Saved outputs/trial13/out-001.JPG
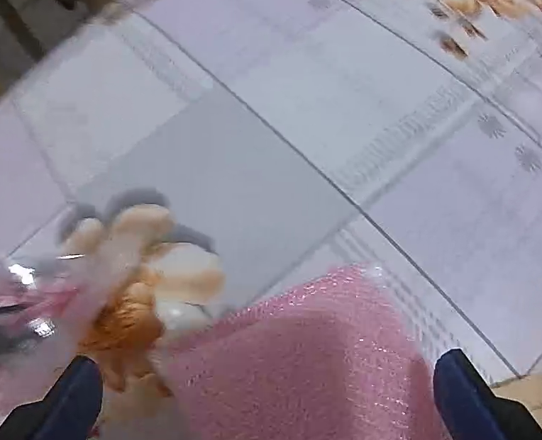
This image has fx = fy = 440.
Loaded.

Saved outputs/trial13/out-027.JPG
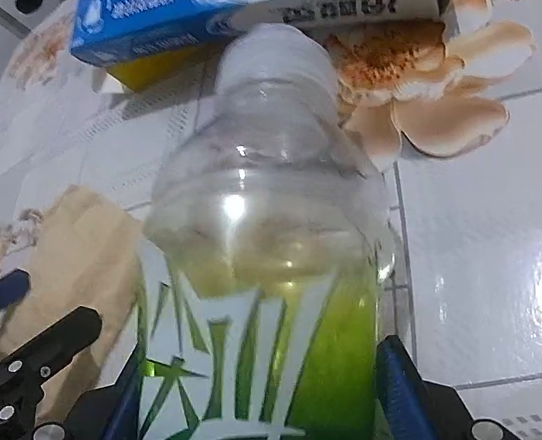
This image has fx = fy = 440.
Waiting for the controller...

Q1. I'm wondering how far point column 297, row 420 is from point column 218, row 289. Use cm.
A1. 3.1 cm

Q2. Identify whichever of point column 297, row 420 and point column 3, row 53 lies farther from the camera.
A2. point column 3, row 53

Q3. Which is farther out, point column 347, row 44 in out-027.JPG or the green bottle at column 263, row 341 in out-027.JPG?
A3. point column 347, row 44 in out-027.JPG

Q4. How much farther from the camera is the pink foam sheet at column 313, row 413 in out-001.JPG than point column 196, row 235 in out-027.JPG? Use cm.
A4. 3.1 cm

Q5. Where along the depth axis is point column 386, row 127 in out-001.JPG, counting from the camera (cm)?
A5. 19.9 cm

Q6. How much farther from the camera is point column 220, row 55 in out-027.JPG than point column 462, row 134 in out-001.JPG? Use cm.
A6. 4.9 cm

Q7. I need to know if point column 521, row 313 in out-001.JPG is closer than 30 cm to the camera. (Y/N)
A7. Y

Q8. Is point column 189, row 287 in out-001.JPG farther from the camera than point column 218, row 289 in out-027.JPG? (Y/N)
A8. Y

